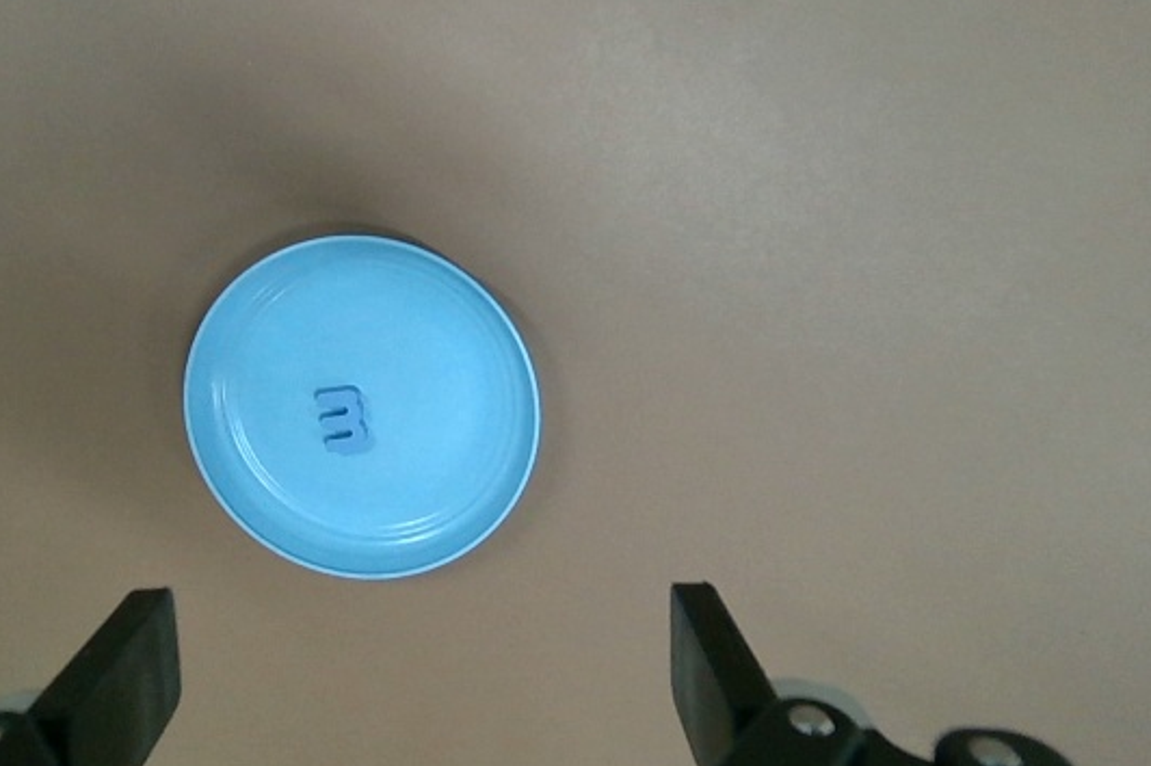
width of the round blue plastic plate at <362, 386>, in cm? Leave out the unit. 19.6
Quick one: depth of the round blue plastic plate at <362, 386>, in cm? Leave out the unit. 47.1
